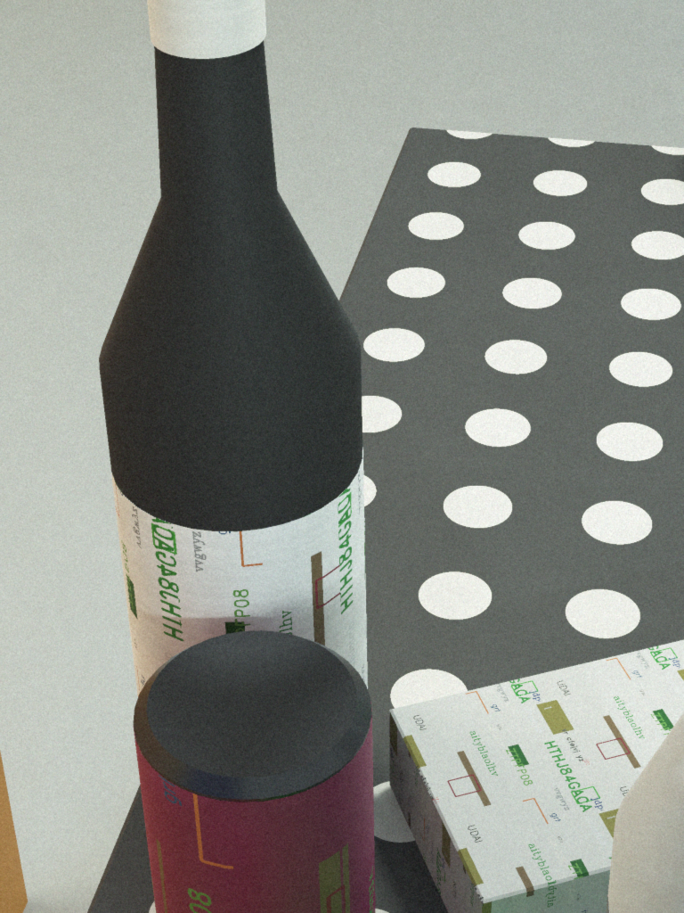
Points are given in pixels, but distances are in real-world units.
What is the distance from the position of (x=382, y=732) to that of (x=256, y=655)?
159 millimetres

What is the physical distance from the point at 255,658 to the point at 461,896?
0.118 metres

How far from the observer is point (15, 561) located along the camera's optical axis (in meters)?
1.956

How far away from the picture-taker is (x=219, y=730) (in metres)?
0.503

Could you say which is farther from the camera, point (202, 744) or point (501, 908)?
point (501, 908)

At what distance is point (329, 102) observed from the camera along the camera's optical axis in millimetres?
2826

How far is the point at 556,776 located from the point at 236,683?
0.137 meters

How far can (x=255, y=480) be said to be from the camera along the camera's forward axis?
1.707 feet

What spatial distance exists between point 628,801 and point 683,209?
588 millimetres

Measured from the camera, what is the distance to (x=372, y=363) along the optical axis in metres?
0.871

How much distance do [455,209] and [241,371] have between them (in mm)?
502

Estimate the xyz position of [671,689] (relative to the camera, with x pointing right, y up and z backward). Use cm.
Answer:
(11.3, -8.0, -63.5)

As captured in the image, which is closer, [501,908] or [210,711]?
[210,711]

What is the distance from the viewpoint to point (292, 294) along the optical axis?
0.509 metres

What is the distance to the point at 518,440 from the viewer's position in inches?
32.23

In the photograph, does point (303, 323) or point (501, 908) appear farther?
point (501, 908)

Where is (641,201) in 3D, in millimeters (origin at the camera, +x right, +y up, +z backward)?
(160, 135, -991)

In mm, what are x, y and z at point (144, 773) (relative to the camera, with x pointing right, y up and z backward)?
(-54, -86, -507)

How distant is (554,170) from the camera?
1022mm

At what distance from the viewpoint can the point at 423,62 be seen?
2935 mm

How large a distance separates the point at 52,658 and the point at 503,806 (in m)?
1.287
